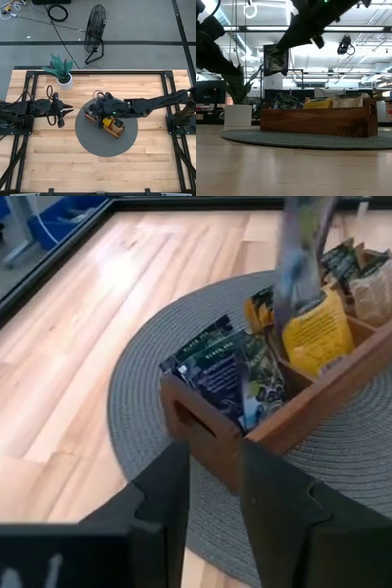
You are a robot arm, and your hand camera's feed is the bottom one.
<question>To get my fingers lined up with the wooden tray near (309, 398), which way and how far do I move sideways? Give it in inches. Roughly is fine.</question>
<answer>Right 3 in.</answer>
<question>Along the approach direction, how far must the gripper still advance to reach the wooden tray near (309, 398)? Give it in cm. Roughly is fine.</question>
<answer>12 cm.</answer>
